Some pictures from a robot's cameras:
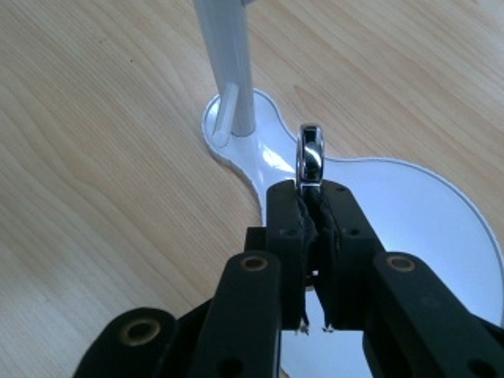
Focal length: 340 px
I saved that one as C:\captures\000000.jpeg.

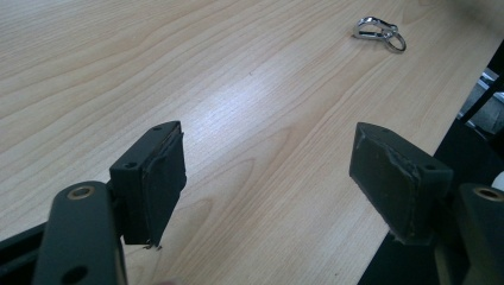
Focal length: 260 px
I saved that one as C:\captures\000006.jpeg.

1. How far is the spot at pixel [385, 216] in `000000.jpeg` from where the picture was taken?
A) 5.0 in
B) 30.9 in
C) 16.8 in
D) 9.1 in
D)
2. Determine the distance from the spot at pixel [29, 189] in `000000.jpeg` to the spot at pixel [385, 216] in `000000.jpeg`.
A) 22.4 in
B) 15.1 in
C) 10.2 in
C)
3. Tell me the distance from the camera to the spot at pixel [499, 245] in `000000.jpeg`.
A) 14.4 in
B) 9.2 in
B)
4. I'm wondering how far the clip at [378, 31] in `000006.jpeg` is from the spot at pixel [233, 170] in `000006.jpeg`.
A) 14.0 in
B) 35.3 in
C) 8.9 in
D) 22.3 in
C)
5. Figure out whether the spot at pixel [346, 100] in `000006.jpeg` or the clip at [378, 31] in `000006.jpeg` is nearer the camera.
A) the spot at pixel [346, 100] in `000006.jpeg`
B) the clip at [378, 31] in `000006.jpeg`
A)
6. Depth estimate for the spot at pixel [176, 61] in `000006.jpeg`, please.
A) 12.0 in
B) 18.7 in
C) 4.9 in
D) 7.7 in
D)
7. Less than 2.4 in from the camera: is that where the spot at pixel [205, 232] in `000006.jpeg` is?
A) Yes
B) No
B)
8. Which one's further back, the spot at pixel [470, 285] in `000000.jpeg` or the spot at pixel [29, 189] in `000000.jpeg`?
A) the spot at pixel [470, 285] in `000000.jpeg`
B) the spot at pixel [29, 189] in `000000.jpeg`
B)
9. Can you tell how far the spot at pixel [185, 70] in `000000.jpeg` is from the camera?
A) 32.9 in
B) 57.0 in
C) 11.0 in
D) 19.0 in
C)
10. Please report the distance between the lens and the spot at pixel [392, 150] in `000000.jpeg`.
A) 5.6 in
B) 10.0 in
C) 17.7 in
B)
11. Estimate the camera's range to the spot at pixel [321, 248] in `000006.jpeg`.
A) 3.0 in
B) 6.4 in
B)
